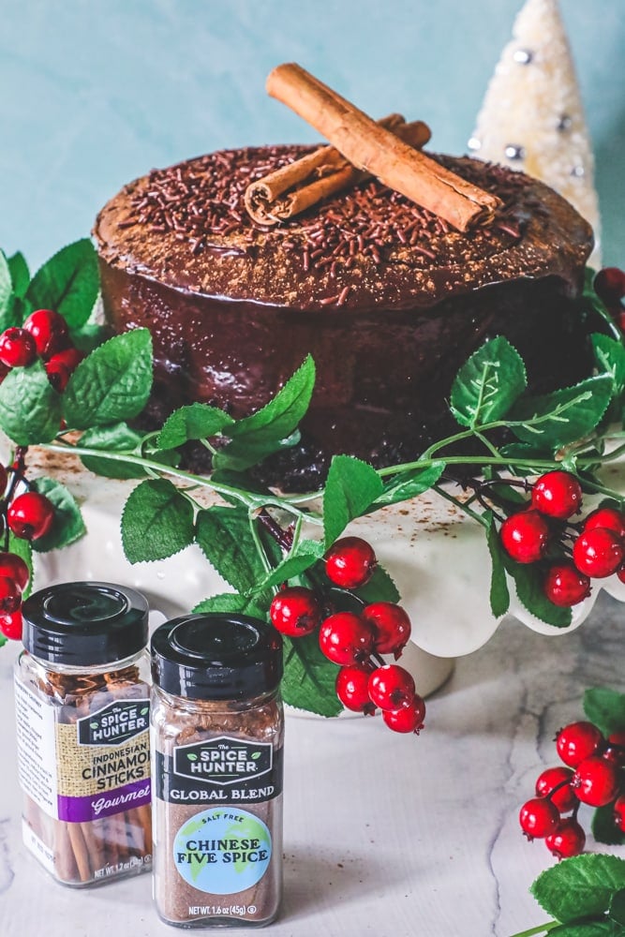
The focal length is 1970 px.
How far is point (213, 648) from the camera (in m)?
0.674
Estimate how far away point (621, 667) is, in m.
0.886
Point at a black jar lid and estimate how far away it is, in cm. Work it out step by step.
Position in the image: (216, 657)
Endpoints: (152, 655), (281, 659)
Size in the image = sqrt((281 - 152)^2 + (659 - 655)^2) = 129 px
Real size ≈ 4.4 cm
Distance from the camera = focal length * real size / size in the image = 1970 * 4.4 / 129 = 67.2 cm
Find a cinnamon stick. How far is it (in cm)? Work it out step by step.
Position in the image: (380, 149)
Endpoints: (270, 74), (487, 222)
Size in the image = sqrt((487 - 270)^2 + (222 - 74)^2) = 263 px
Real size ≈ 11.2 cm
Distance from the camera = focal length * real size / size in the image = 1970 * 11.2 / 263 = 83.9 cm
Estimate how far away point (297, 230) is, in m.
0.795
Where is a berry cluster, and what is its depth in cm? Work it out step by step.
Position in the image: (355, 638)
Endpoints: (325, 556), (415, 732)
Size in the image = sqrt((415 - 325)^2 + (732 - 556)^2) = 198 px
Real size ≈ 7.0 cm
Distance from the camera = focal length * real size / size in the image = 1970 * 7.0 / 198 = 69.6 cm
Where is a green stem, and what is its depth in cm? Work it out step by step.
Position in the image: (187, 476)
Endpoints: (41, 445), (319, 515)
Size in the image = sqrt((319 - 41)^2 + (515 - 445)^2) = 287 px
Real size ≈ 10.7 cm
Distance from the camera = focal length * real size / size in the image = 1970 * 10.7 / 287 = 73.4 cm
